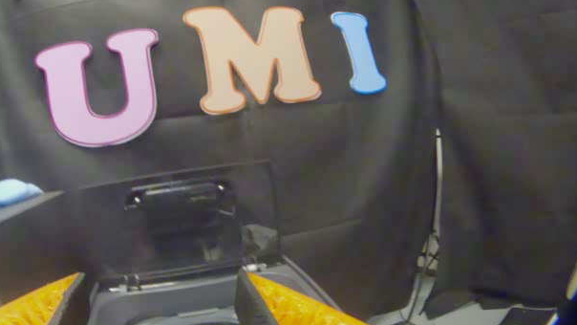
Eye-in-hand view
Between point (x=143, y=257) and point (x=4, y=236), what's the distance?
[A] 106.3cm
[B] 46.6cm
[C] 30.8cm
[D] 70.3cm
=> C
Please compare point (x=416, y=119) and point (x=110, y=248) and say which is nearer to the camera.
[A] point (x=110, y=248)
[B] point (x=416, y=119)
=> A
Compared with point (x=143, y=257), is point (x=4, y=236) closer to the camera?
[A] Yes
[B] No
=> A
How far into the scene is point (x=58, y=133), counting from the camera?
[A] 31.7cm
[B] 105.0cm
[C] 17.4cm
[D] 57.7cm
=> D
